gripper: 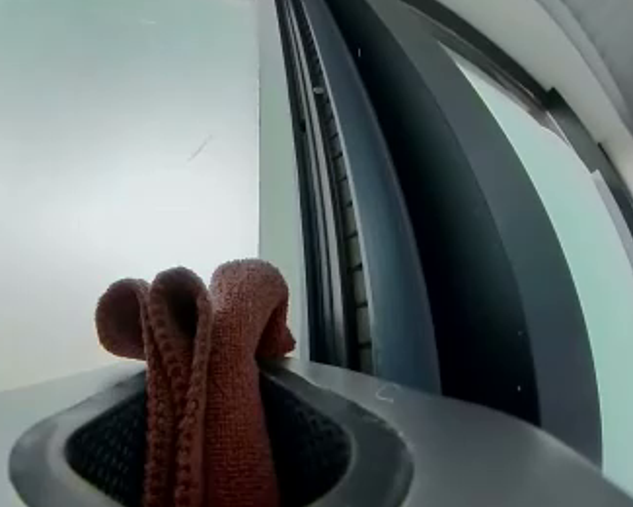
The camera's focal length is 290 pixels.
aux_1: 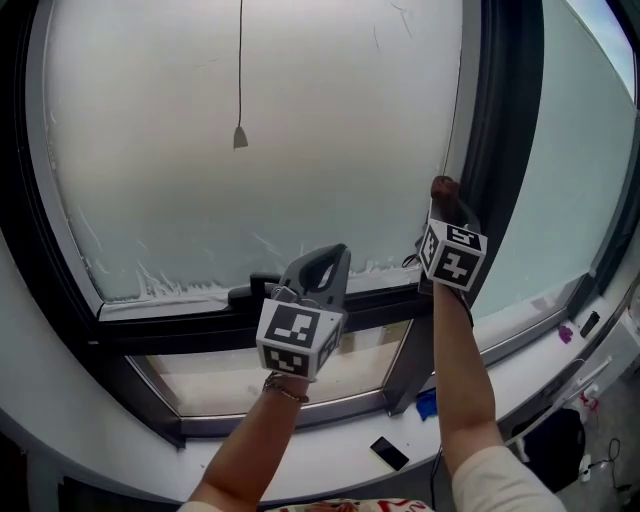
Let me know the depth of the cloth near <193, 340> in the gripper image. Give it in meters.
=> Approx. 0.080 m.
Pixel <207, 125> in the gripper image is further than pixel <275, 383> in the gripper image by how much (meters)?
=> Approx. 0.123 m.
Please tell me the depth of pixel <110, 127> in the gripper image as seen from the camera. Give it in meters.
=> Approx. 0.165 m.
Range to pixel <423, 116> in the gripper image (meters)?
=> Approx. 0.145 m.
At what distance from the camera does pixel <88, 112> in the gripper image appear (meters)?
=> Approx. 0.158 m.
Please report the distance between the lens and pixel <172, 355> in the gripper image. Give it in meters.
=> Approx. 0.075 m.
